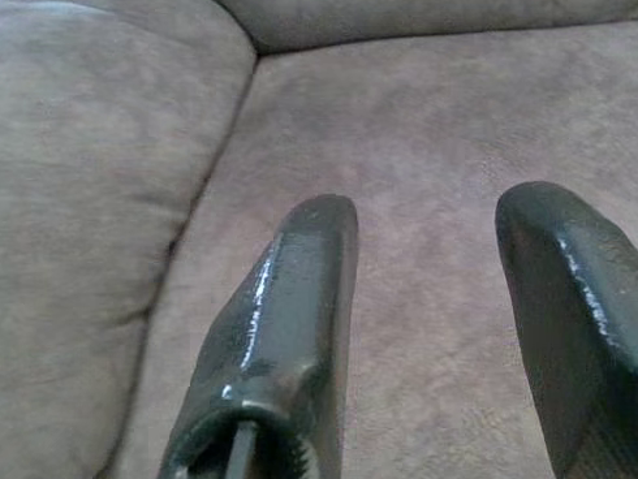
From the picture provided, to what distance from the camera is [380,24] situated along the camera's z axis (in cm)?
56.9

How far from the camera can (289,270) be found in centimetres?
6.6

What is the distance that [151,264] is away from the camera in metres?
0.41

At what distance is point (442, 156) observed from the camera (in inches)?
16.87

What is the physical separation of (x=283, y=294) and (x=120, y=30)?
19.89 inches

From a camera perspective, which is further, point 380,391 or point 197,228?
point 197,228

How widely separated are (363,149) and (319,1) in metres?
0.21

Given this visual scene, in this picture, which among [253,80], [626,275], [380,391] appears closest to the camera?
[626,275]

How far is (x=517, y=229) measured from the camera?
8.7cm

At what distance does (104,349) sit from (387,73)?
1.191 feet

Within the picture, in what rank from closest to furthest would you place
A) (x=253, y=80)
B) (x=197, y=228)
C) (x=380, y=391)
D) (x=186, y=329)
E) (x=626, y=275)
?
(x=626, y=275) → (x=380, y=391) → (x=186, y=329) → (x=197, y=228) → (x=253, y=80)

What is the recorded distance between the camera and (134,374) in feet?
1.23

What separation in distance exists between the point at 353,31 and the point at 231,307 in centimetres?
56.9

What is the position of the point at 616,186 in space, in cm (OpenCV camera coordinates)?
(22.5, -4.0, 38.1)

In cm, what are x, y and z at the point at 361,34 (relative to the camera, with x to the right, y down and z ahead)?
(4.8, -22.9, 58.1)

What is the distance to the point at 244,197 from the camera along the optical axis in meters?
0.45

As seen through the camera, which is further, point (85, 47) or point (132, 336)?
point (85, 47)

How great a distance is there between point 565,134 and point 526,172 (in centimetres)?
5.8

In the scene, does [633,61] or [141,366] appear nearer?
[141,366]

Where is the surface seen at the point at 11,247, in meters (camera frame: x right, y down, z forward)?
(-0.191, 0.005, 0.342)

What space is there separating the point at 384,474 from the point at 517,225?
27.6 cm

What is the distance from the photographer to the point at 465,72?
50.5cm

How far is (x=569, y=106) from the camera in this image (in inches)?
17.58
